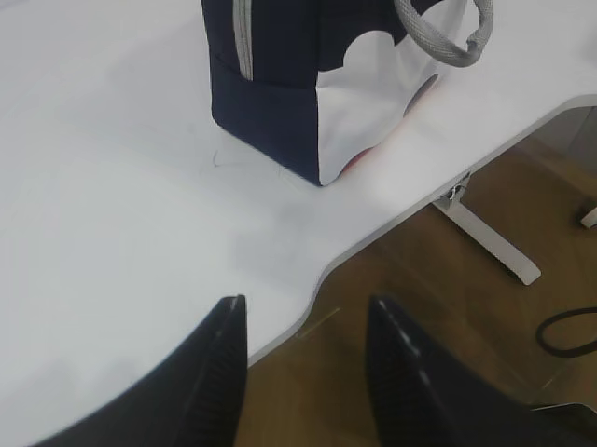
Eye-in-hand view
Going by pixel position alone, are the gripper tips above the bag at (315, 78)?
No.

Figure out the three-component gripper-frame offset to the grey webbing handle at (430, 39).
Right by 8.9 centimetres; up by 6.7 centimetres; forward by 24.4 centimetres.

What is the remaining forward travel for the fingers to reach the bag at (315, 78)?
24.9 centimetres.

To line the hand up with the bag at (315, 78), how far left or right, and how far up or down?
Right by 0.9 centimetres; up by 4.1 centimetres.

